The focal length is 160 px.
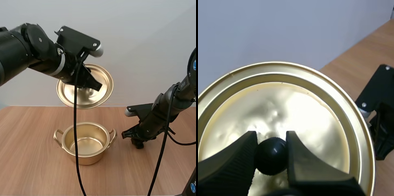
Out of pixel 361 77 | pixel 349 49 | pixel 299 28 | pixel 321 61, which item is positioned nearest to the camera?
pixel 299 28

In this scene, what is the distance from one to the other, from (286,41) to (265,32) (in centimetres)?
6.7

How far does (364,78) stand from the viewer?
48.6 centimetres

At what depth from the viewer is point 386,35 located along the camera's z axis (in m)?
0.59

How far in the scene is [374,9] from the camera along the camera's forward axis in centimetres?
53.9

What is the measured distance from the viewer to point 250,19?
301 millimetres

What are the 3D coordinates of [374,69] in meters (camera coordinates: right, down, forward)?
(0.244, -0.088, 0.500)

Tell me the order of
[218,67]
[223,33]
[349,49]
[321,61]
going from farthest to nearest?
1. [349,49]
2. [321,61]
3. [218,67]
4. [223,33]

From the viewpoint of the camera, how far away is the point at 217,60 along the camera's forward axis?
30.7 centimetres

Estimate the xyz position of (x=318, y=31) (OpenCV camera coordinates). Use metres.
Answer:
(0.061, -0.182, 0.436)

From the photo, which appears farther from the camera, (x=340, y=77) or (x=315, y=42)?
(x=340, y=77)

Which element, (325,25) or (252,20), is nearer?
(252,20)

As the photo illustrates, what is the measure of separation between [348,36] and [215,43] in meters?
0.42

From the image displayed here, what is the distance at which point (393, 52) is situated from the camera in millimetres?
531

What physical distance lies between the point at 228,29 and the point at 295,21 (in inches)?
6.23

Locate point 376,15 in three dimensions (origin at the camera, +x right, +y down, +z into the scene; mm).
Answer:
(282, -291, 566)

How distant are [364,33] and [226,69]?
50.5 cm

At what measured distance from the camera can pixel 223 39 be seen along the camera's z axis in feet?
0.95

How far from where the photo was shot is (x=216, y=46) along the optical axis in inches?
11.39

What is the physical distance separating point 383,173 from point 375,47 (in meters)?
0.41

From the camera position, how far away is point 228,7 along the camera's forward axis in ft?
0.87

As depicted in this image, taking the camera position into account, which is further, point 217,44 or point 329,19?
point 329,19
